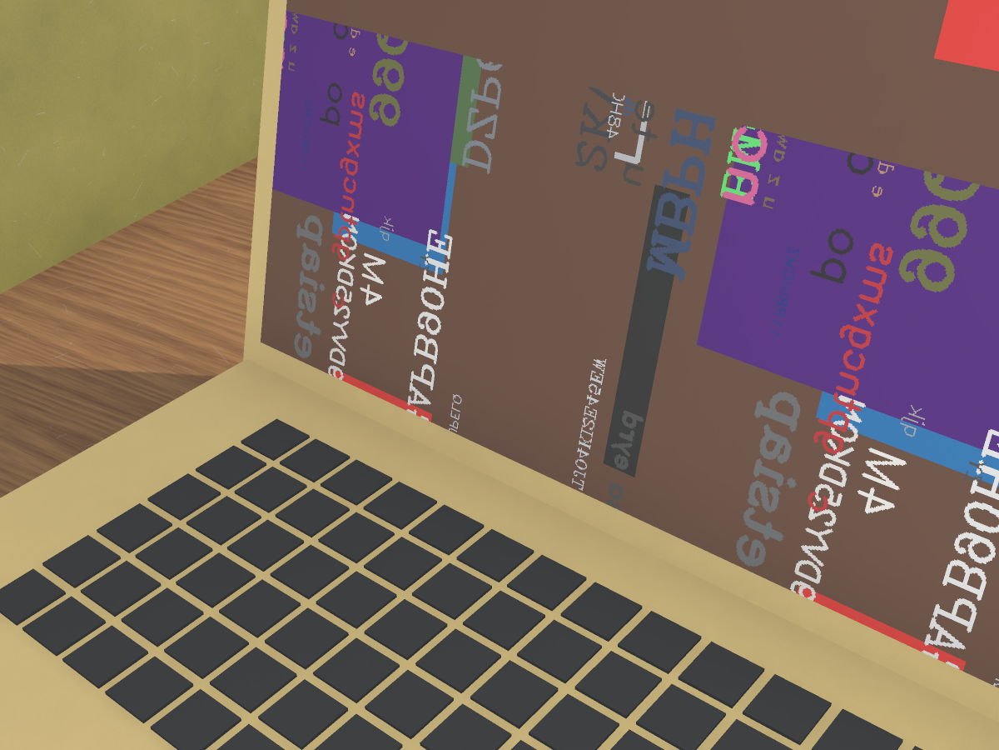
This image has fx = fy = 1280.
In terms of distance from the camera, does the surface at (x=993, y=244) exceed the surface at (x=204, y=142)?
no
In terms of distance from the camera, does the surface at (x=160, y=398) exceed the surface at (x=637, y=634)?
yes
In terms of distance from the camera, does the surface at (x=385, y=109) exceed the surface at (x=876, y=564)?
yes
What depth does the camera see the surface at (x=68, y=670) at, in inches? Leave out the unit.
13.4
